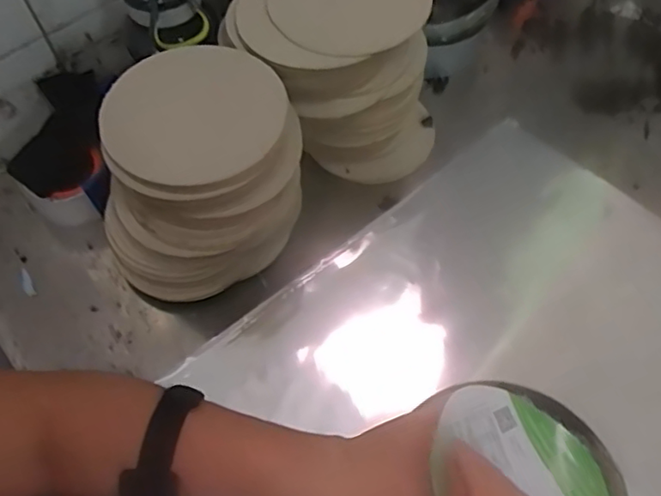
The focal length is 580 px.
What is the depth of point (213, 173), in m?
0.454
